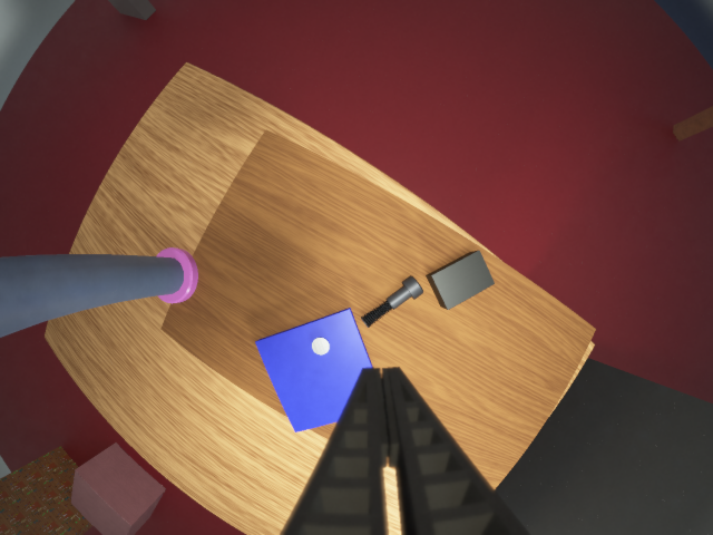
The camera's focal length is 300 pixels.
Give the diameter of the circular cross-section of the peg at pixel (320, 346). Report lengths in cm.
2.5
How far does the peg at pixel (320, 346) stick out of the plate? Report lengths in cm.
0.6
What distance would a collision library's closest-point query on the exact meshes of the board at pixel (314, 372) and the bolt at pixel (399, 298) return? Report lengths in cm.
1.0
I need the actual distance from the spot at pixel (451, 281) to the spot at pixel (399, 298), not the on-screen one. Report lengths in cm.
7.5
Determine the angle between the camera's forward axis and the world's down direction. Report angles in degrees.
2
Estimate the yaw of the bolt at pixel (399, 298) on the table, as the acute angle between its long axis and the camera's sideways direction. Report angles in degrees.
36
